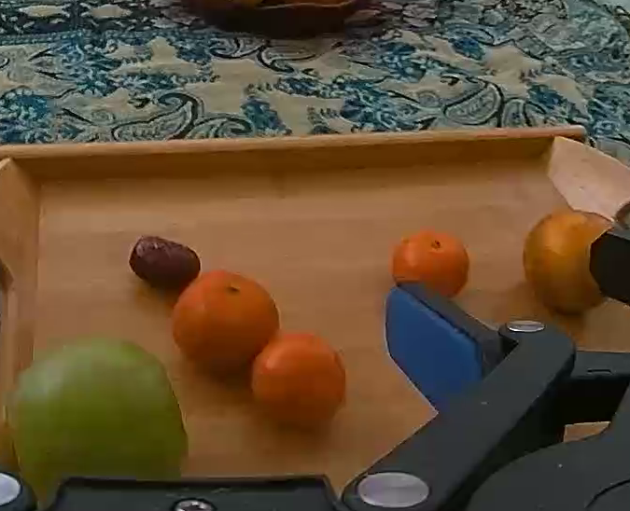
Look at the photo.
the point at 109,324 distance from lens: 29 cm
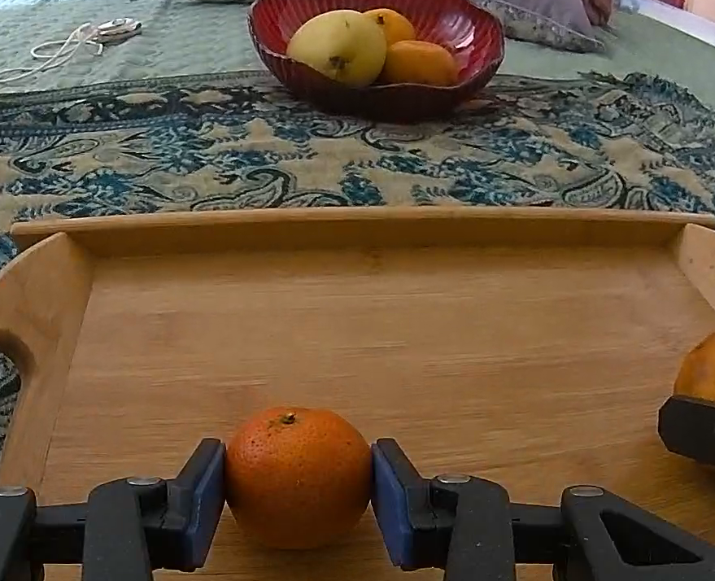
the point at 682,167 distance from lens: 44 cm
